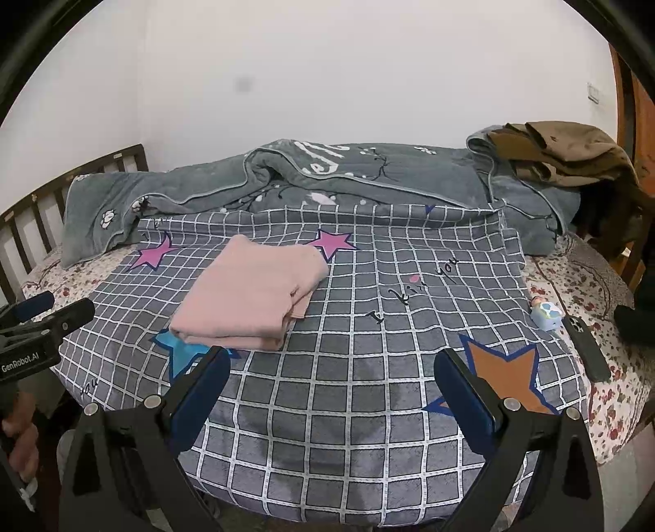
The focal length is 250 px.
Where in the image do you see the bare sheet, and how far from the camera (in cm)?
[369,327], 34.2 cm

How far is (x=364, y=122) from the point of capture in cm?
80.1

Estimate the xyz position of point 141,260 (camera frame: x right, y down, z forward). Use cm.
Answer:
(-50.4, -4.8, 52.3)

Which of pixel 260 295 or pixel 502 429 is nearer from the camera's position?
pixel 502 429

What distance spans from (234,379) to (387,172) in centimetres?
58.7

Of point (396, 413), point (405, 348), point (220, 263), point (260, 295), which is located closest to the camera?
point (396, 413)

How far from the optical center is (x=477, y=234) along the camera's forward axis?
54.9cm

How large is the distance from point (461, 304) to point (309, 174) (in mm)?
483

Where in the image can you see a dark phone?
(586, 348)

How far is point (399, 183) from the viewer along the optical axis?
1.915 feet

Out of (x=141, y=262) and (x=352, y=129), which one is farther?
(x=352, y=129)

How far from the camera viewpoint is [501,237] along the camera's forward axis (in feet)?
1.65

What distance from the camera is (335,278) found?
0.46 m

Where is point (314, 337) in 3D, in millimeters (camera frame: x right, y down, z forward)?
(-25, 78, 332)

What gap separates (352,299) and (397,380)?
165mm

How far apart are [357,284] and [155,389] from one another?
1.196 feet

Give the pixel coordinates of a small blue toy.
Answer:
[547,315]

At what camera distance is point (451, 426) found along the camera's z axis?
21.8 centimetres

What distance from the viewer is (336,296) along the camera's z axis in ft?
1.36

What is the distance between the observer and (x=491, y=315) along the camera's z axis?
0.34m

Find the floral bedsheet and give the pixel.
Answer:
(594, 287)
